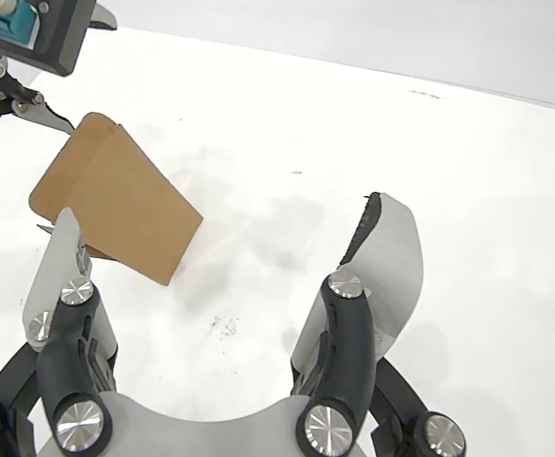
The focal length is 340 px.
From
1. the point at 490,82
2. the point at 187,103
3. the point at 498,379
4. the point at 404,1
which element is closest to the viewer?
the point at 498,379

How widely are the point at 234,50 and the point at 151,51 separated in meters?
0.154

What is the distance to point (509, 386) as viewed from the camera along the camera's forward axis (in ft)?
0.825

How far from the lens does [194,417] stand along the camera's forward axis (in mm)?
284

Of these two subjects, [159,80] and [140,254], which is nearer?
[140,254]

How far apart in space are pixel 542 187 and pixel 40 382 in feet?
1.163

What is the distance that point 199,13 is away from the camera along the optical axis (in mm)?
1633

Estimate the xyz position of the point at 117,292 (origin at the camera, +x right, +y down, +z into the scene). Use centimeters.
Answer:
(-17.1, 7.0, 34.4)

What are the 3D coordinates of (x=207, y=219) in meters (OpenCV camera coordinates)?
(-0.078, -0.008, 0.353)

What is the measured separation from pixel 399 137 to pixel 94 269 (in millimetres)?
352

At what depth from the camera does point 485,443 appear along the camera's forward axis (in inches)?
9.54

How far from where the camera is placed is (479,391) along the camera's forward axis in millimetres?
254

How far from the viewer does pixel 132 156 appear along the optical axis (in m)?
0.232

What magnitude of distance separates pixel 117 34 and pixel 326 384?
0.671 metres

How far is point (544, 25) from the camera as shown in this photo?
46.47 inches

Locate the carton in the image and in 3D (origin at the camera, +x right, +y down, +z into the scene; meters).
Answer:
(116,194), at (-0.120, -0.024, 0.233)

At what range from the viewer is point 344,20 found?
137.5 cm

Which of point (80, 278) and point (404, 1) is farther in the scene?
point (404, 1)
